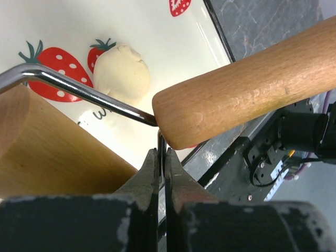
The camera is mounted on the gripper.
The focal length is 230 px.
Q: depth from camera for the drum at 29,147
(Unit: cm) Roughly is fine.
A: That's 8 centimetres.
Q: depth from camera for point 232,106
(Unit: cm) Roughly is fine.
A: That's 10 centimetres.
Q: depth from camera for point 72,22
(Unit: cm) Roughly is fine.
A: That's 20 centimetres.
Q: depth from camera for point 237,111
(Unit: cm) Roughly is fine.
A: That's 10 centimetres.
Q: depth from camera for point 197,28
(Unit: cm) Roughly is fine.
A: That's 28 centimetres.
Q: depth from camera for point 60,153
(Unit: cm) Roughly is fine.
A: That's 8 centimetres.
